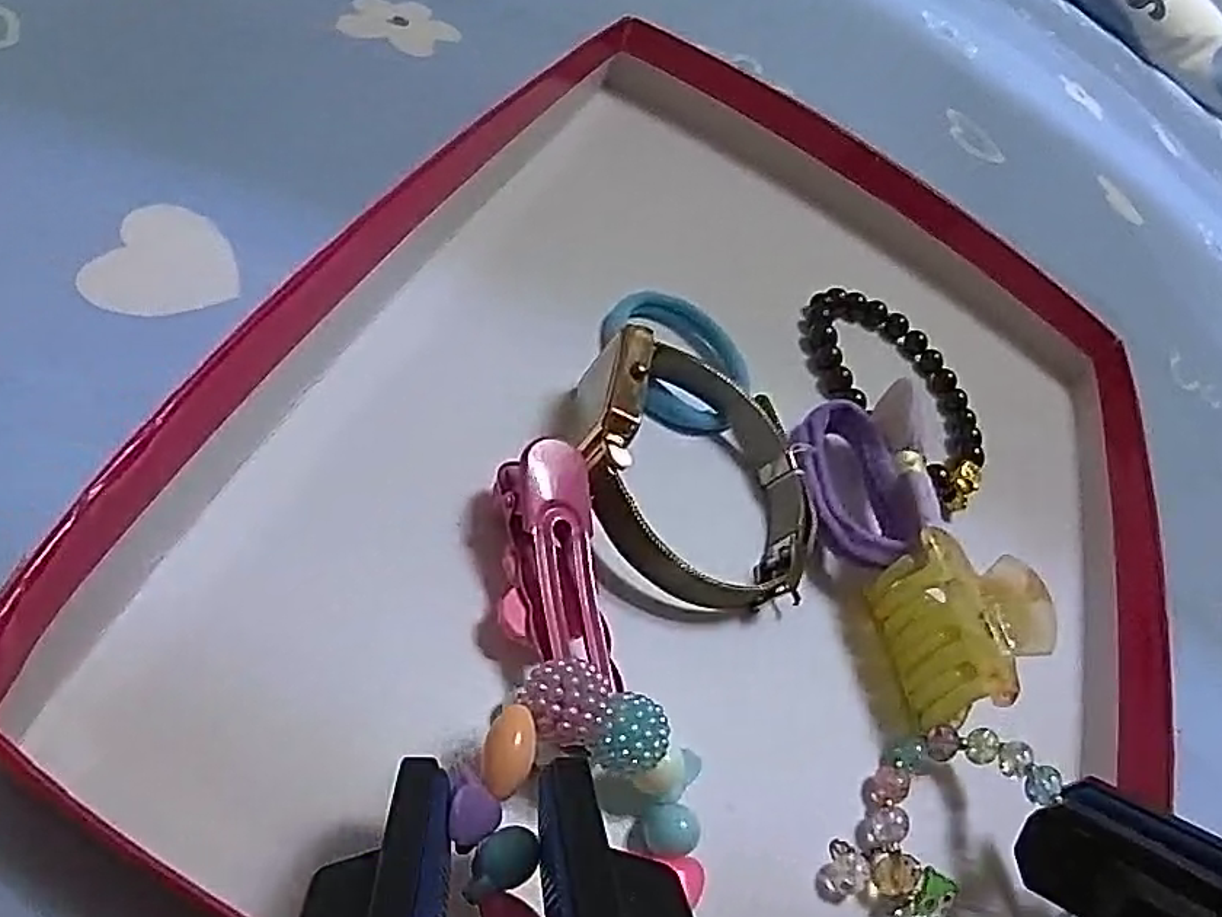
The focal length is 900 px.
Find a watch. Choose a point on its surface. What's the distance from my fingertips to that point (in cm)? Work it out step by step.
Where the fingertips would meet: pixel (490, 793), depth: about 13.1 cm
Watch: pixel (611, 395), depth: about 17.0 cm
Forward = object depth - fingertip depth = 17.0 - 13.1 = 3.9 cm
Right of the fingertips: about 2.3 cm
Down from the fingertips: about -6.6 cm
Distance = sqrt(forward^2 + right^2 + down^2) = sqrt(3.9^2 + 2.3^2 + (-6.6)^2) = 8.0 cm
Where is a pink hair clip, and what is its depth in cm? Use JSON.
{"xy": [547, 610], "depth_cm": 15.6}
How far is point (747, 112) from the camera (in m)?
0.270
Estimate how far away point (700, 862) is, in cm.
14.6
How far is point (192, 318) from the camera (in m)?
0.180
